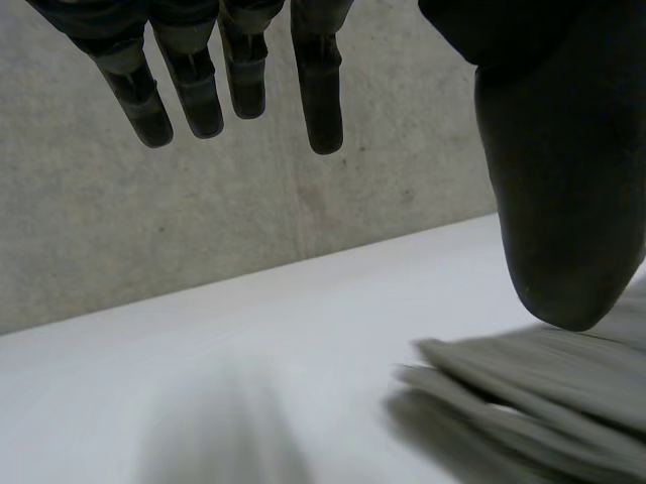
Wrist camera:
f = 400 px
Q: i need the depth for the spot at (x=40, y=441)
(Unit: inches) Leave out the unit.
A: 13
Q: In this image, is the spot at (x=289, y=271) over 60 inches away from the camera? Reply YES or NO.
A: NO.
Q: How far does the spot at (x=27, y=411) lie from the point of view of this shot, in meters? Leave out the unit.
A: 0.38
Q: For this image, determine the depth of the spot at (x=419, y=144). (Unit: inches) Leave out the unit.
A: 28
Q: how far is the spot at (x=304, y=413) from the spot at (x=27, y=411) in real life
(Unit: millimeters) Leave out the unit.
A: 275
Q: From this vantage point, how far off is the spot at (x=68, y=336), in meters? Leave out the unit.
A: 0.52
